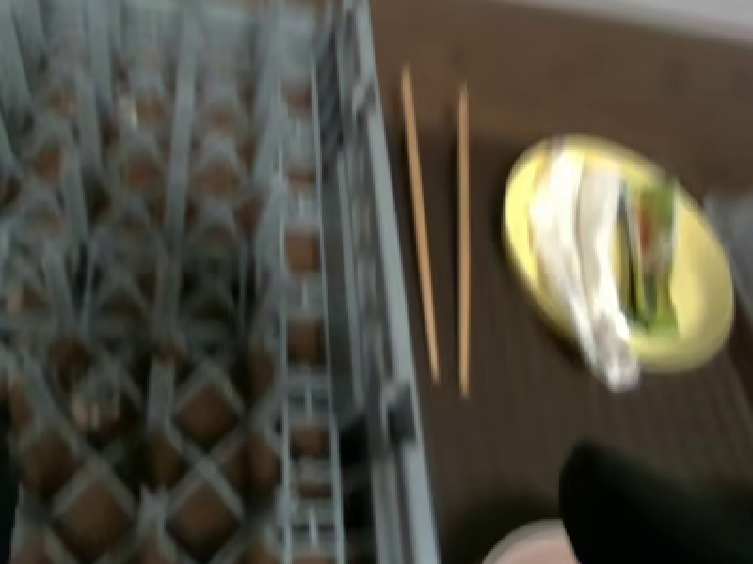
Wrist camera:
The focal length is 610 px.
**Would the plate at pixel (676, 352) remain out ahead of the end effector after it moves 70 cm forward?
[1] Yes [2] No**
[2] No

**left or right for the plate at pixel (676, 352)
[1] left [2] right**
[2] right

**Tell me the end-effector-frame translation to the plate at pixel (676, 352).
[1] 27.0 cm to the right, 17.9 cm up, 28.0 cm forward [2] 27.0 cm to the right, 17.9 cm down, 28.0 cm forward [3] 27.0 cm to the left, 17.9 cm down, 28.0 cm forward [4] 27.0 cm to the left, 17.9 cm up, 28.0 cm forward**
[2] 27.0 cm to the right, 17.9 cm down, 28.0 cm forward

